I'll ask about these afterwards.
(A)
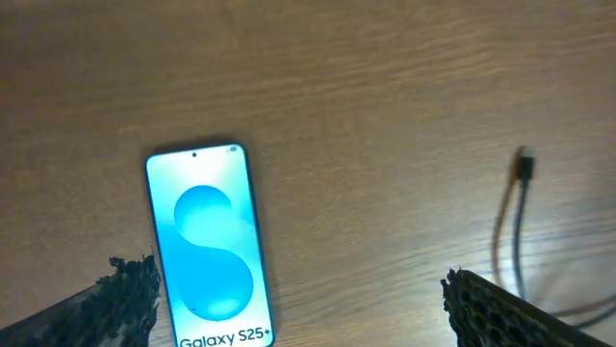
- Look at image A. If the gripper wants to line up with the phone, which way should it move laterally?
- Left.
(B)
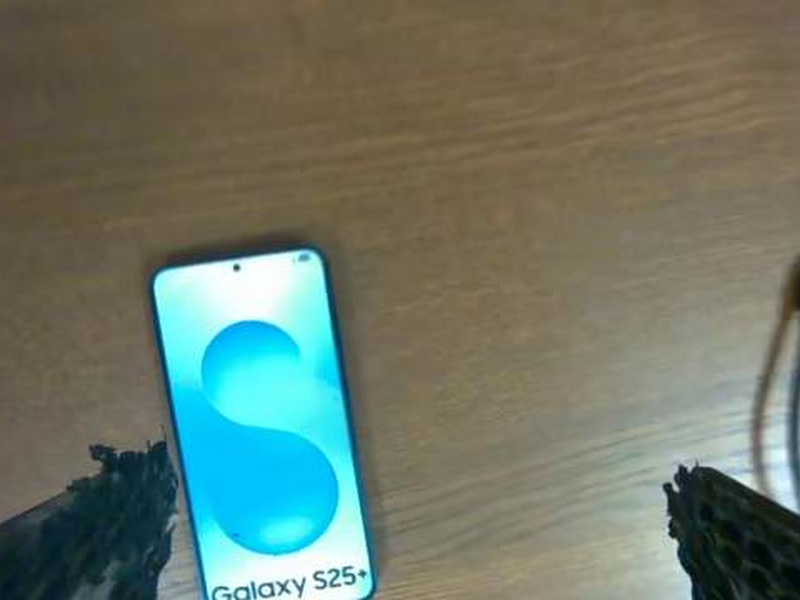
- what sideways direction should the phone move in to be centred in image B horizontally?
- Right.
